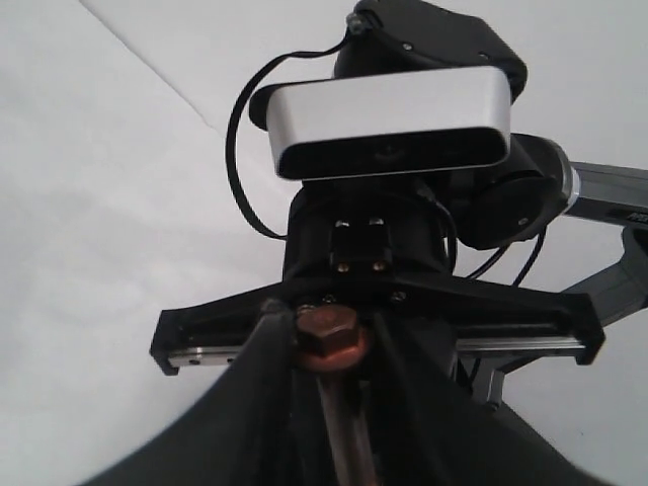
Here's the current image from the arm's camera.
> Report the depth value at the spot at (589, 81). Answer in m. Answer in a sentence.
I'd say 0.638 meters.
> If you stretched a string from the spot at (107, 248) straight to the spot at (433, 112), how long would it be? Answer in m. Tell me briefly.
Around 0.421 meters, point to point.
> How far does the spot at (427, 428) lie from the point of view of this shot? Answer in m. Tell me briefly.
Approximately 0.072 meters.
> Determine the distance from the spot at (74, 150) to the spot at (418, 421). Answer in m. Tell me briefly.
Roughly 0.557 meters in a straight line.
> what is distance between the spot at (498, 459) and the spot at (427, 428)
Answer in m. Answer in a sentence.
The distance is about 0.011 meters.
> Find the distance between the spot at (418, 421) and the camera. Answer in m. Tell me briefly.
0.074 meters from the camera.
